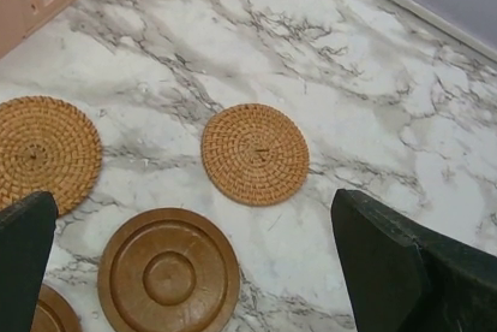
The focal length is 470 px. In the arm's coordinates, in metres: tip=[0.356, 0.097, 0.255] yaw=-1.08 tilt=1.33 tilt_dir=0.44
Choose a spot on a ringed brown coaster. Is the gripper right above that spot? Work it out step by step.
Ringed brown coaster: at (168, 273)
Spot straight below the gripper: (138, 294)
Offset right in the picture ≈ 0.023 m
Offset up in the picture ≈ 0.017 m
Picture right, in the arm's axes = (cos(yaw), sin(yaw)) = (cos(-1.08), sin(-1.08)) = (0.471, -0.882)
Picture up, in the arm's axes = (-sin(yaw), cos(yaw)) = (0.882, 0.471)
Move = offset right × picture right + offset up × picture up = 0.023 × (0.471, -0.882) + 0.017 × (0.882, 0.471) = (0.026, -0.012) m
Target = tip + move = (0.356, 0.097) + (0.026, -0.012) = (0.382, 0.085) m
Length of the move = √(0.026² + (-0.012)²) = 0.029 m
Lined up (within 0.02 m)? 0.029 ≥ 0.02, so no
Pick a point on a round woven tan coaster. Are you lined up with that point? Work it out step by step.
Round woven tan coaster: at (35, 143)
Spot straight below the gripper: (138, 294)
Offset right in the picture ≈ -0.089 m
Offset up in the picture ≈ 0.117 m
Picture right, in the arm's axes = (cos(yaw), sin(yaw)) = (cos(-1.08), sin(-1.08)) = (0.471, -0.882)
Picture up, in the arm's axes = (-sin(yaw), cos(yaw)) = (0.882, 0.471)
Move = offset right × picture right + offset up × picture up = -0.089 × (0.471, -0.882) + 0.117 × (0.882, 0.471) = (0.061, 0.134) m
Target = tip + move = (0.356, 0.097) + (0.061, 0.134) = (0.417, 0.231) m
Length of the move = √(0.061² + 0.134²) = 0.147 m
Lined up (within 0.02 m)? 0.147 ≥ 0.02, so no
